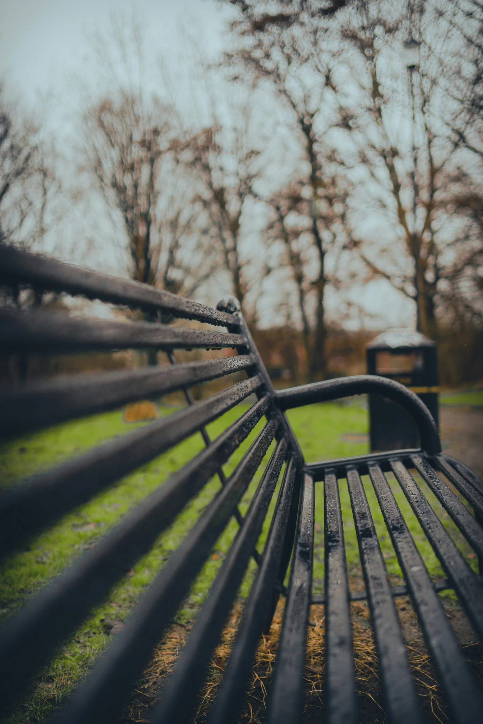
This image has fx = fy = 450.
The real-world width of the bench armrest at (362, 389) is close to 0.05 meters.
The span of the trash bin at (407, 371) from edge to edge is 0.54 meters.
Of the two, the bench armrest at (362, 389) and the trash bin at (407, 371), the one nearest the camera is the bench armrest.
